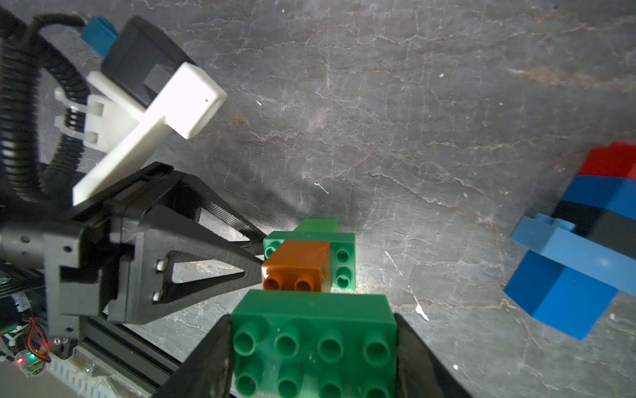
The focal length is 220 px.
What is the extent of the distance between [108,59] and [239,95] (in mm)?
107

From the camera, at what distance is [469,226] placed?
18.0cm

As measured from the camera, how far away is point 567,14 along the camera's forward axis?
149 mm

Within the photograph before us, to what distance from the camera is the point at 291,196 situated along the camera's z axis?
0.21 m

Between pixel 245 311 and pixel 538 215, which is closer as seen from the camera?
pixel 245 311

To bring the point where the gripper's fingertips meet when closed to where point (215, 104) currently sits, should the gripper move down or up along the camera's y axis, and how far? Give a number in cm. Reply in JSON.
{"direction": "up", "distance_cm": 9.6}

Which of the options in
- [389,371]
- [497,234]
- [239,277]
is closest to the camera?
[389,371]

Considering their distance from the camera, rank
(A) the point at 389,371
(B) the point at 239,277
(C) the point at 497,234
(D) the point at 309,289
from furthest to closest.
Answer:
(C) the point at 497,234, (B) the point at 239,277, (D) the point at 309,289, (A) the point at 389,371

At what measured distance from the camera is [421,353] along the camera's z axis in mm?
70

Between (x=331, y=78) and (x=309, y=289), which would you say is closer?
(x=309, y=289)

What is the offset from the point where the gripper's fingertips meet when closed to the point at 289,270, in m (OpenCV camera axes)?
(-0.012, -0.016, 0.020)

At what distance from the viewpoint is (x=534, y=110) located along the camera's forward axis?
0.16m

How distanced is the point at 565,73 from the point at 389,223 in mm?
153

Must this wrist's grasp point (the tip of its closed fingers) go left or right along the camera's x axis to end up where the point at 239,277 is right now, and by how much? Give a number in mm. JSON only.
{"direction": "left", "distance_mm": 50}

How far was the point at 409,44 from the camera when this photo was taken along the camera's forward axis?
0.561 ft

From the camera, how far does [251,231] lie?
178mm

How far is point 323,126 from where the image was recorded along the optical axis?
0.632ft

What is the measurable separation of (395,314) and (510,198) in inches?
5.89

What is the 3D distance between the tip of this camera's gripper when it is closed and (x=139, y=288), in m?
0.10

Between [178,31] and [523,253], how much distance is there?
0.35 meters

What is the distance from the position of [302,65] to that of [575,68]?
0.19m

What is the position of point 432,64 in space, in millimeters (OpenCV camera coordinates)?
(92, -95, 170)

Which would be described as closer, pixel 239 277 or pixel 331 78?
pixel 239 277

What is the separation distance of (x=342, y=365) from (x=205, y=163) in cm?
20.3

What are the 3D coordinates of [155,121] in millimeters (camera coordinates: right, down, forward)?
(-78, -36, 112)

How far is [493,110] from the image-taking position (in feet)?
0.54

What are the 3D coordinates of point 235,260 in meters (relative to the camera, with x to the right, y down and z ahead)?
(-0.049, 0.038, 0.144)
